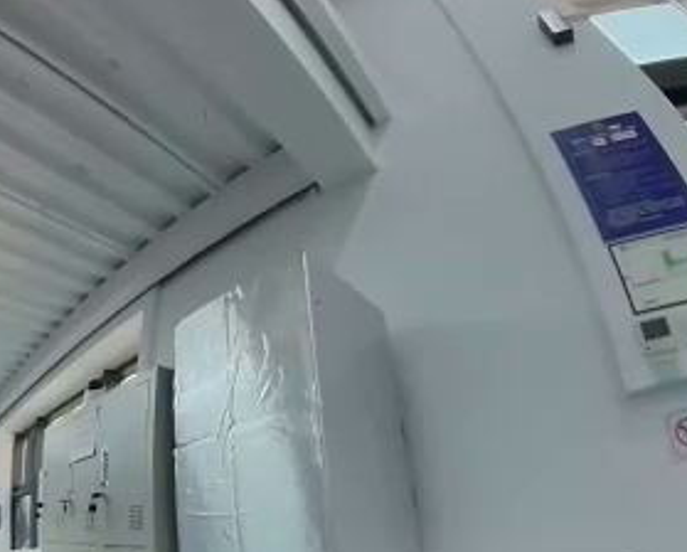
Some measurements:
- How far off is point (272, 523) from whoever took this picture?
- 54 cm
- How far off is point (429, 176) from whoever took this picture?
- 141 cm
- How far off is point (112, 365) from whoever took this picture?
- 257 cm
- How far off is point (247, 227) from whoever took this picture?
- 187 cm
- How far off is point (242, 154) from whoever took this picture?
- 183 cm
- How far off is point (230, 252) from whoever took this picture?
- 185 cm
